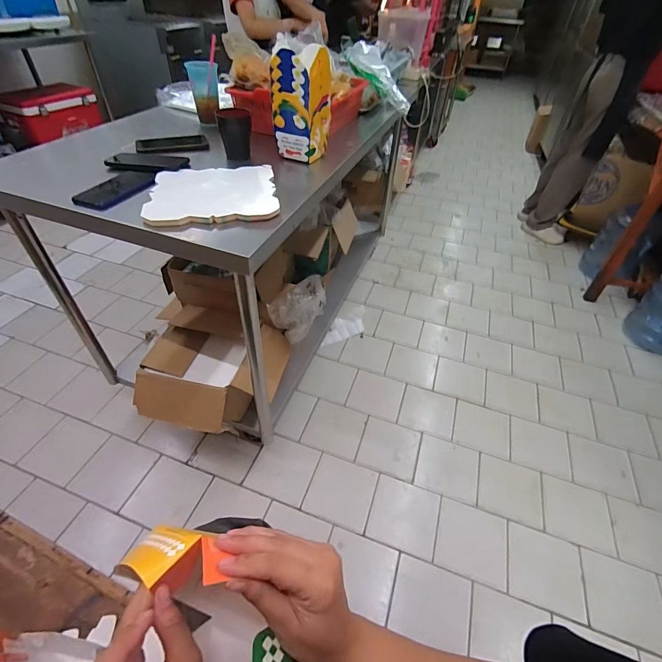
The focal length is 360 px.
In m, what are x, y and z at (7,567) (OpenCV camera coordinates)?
(-0.541, 0.395, 0.602)

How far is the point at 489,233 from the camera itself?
2.547 meters

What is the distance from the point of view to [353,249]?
1.772 metres

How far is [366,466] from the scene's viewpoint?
1237mm

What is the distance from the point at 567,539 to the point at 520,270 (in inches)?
60.98

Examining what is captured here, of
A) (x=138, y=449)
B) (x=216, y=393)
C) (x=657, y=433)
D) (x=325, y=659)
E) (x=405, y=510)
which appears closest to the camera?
(x=325, y=659)

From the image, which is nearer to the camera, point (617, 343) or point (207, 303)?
point (207, 303)

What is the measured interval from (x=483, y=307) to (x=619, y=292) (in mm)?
901

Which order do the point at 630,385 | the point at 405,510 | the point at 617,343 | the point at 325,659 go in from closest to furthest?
the point at 325,659 < the point at 405,510 < the point at 630,385 < the point at 617,343

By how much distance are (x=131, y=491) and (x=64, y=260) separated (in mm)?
1513

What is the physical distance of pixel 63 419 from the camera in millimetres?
1362

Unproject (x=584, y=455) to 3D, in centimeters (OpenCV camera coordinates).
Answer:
(91.9, 45.2, 131.1)

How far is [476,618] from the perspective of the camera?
956mm

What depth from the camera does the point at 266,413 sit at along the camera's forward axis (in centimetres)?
103.5

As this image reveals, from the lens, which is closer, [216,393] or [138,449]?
[216,393]

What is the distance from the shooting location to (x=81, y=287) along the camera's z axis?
6.098 ft

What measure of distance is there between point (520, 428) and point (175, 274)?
54.35 inches

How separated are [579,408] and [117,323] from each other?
200.4cm

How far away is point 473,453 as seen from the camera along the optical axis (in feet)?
4.225

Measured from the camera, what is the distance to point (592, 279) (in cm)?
205.8

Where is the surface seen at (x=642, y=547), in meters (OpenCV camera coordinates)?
(0.945, 0.656, 1.094)

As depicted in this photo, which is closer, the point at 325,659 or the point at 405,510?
the point at 325,659

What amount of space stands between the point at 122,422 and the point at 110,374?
0.689 ft
